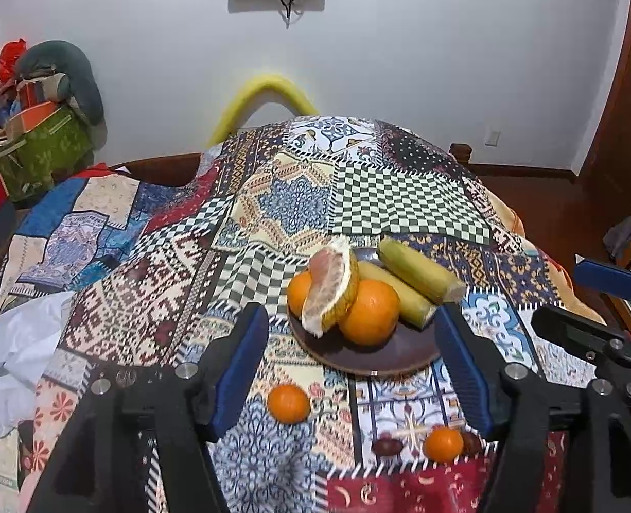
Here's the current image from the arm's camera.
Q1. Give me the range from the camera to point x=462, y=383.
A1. 7.9 cm.

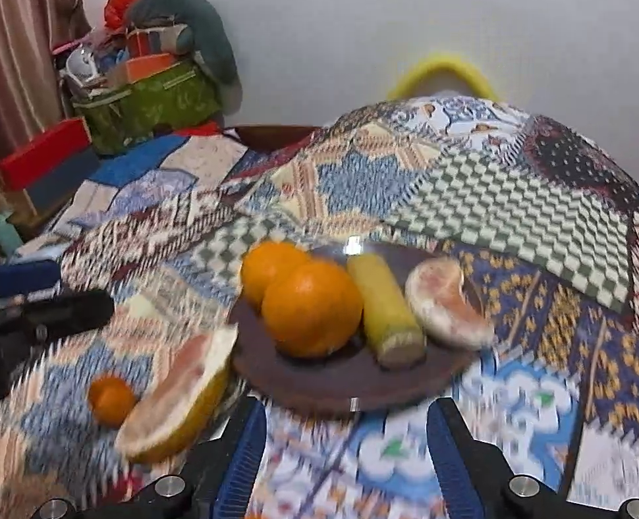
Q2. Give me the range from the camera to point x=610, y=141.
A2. 111.1 cm.

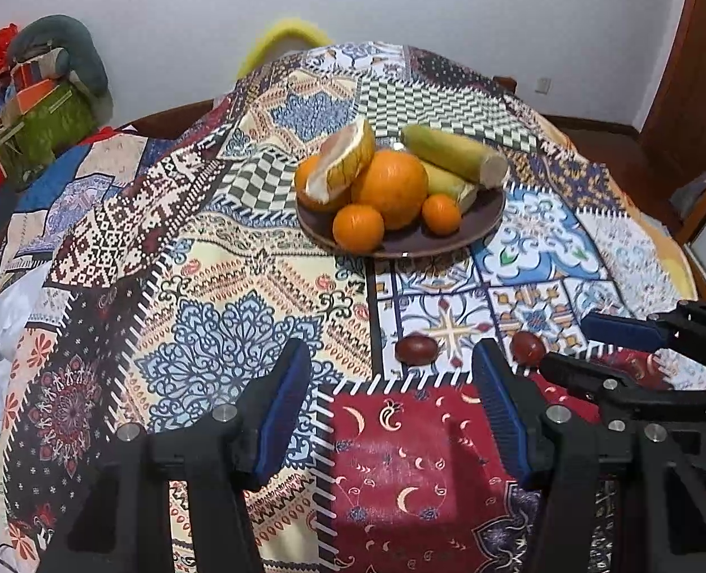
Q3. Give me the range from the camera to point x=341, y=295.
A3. 25.0 cm.

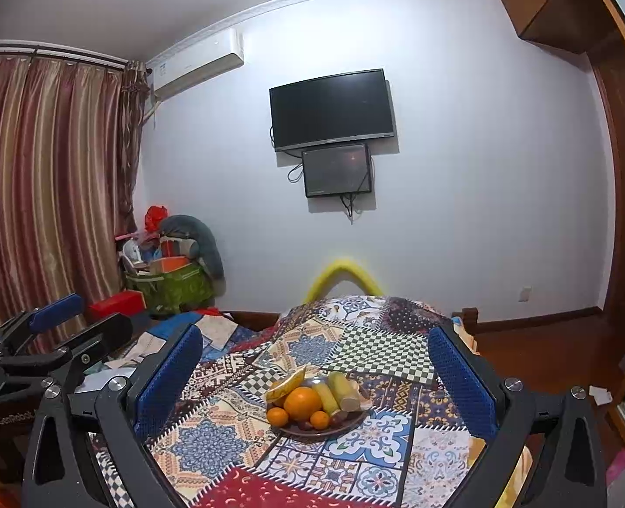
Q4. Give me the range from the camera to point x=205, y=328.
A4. 115.0 cm.

